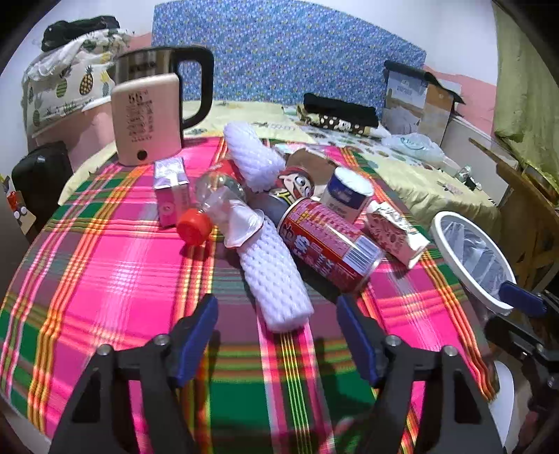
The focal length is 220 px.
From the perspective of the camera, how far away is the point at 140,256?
17.7cm

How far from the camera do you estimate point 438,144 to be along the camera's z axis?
3.395ft

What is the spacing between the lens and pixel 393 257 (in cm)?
22.2

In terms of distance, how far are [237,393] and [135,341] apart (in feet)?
0.270

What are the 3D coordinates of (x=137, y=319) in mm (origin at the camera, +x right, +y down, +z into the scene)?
(-107, 60, 133)

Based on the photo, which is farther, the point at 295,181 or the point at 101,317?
the point at 295,181

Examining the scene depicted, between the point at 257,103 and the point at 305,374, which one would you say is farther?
the point at 257,103

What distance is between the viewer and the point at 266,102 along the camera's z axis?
1.166 m

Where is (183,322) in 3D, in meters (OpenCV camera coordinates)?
(-0.041, 0.036, 0.085)

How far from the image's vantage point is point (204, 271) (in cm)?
17.9

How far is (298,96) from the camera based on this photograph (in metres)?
1.164

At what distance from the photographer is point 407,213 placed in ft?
0.993

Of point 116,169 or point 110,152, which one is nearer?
point 116,169

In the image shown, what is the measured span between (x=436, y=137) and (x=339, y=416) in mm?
1551

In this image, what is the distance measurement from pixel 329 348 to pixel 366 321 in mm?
69

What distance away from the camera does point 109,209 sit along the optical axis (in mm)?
216

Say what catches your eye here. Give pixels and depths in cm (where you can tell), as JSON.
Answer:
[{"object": "small pink carton", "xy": [171, 190], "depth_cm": 18.5}, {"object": "white foam net sleeve", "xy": [275, 275]}, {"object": "clear bottle", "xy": [213, 206]}, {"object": "red can", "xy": [328, 246], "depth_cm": 15.9}, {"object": "plaid tablecloth", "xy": [104, 279], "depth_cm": 14.9}, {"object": "crushed paper carton", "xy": [394, 230], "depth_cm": 20.1}]

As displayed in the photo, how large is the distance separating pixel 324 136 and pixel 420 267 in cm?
77.9
